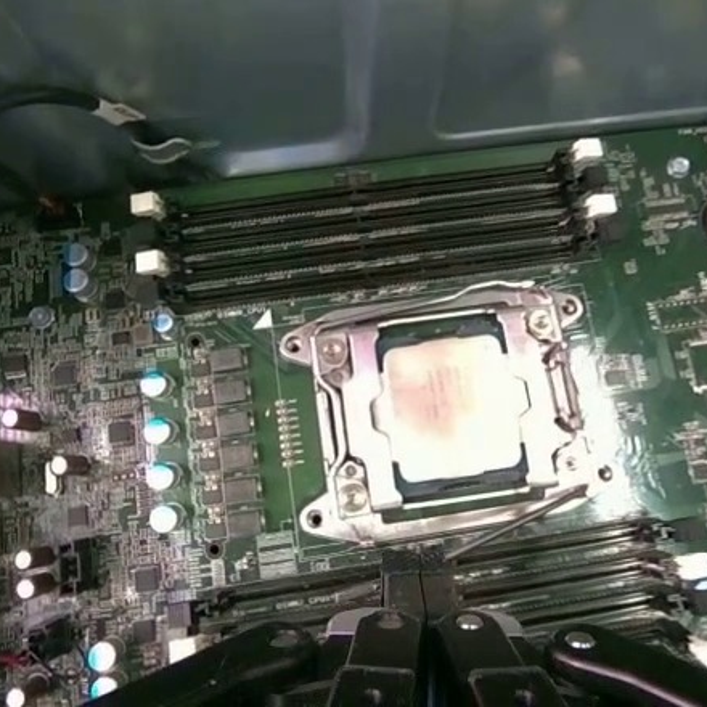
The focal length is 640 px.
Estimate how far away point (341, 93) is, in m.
0.192
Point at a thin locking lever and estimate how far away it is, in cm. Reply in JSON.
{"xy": [518, 519], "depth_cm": 20.0}
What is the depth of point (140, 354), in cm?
20.9
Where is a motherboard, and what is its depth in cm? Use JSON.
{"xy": [702, 371], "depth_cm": 21.5}
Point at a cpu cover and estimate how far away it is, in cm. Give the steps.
Position in the image: (346, 426)
Endpoints: (319, 435), (578, 388)
Span in pixels = √((578 − 319)² + (435 − 388)²) = 263 px
Actual span ≈ 8.5 cm
Depth = focal length × actual span ÷ span in pixels = 640 × 8.5 ÷ 263 = 20.7 cm
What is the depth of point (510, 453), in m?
0.199
